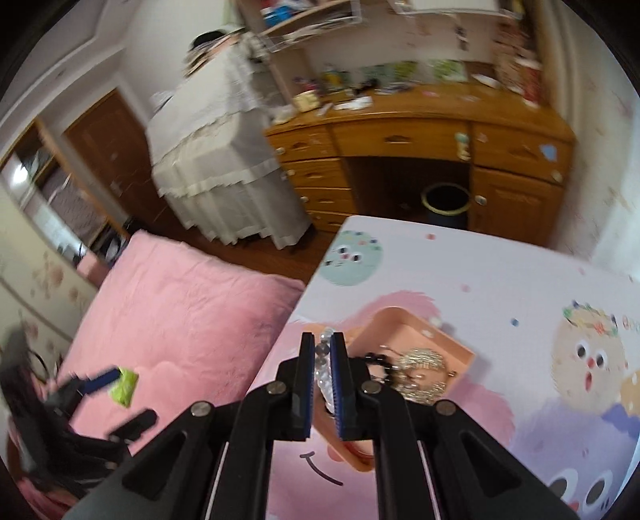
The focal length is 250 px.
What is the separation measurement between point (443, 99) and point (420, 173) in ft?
1.833

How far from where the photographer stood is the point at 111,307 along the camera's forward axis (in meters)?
1.043

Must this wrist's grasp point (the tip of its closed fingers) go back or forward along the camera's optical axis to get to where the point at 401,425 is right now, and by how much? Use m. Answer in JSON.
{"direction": "back", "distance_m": 0.074}

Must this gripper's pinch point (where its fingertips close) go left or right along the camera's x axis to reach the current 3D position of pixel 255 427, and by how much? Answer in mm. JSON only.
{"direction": "left", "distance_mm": 19}

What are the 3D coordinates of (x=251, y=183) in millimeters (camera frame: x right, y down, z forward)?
(-348, -460, 1120)

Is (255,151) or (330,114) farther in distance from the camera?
(255,151)

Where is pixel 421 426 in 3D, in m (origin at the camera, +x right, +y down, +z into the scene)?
(0.031, 0.047, 0.061)

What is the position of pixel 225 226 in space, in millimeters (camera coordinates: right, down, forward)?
(-658, -338, 1570)

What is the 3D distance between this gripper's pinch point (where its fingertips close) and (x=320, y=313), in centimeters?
25.0

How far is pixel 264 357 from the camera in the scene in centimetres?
59.5

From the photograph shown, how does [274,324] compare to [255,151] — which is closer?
[274,324]

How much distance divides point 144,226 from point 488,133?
10.798ft

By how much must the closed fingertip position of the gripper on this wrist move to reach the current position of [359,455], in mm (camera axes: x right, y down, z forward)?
(44, 176, 100)

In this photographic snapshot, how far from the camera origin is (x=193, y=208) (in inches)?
65.47

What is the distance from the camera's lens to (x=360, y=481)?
8.39 inches

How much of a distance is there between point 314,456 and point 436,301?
10.52 inches

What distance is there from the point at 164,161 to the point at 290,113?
1302mm

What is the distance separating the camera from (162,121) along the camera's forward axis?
4.317 feet

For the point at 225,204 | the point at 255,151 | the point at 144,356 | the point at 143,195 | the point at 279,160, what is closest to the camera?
the point at 144,356

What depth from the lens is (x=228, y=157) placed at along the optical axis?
1.037 metres

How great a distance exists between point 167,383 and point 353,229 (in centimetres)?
66.7

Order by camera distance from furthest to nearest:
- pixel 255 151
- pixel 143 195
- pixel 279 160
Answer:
pixel 143 195 → pixel 279 160 → pixel 255 151

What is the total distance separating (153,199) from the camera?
99.04 inches

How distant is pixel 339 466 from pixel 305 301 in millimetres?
260

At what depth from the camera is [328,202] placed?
3.750 feet

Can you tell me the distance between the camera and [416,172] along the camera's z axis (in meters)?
1.140

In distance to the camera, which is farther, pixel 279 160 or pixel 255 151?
pixel 279 160
